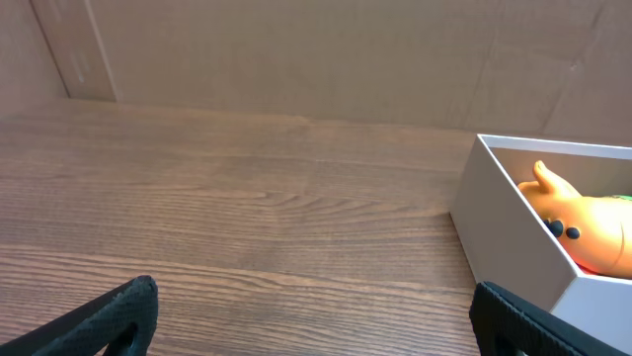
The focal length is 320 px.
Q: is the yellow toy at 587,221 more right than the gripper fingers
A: Yes.
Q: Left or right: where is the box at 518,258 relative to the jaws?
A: Right.
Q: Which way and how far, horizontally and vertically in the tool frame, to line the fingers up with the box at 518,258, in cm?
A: Right 14.8 cm; down 8.2 cm.
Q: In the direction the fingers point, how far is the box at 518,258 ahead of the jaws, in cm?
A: Roughly 11.3 cm.
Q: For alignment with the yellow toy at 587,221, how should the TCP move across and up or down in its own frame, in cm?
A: Right 19.8 cm; down 5.8 cm.
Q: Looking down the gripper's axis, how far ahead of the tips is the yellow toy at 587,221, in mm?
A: Roughly 125 mm.
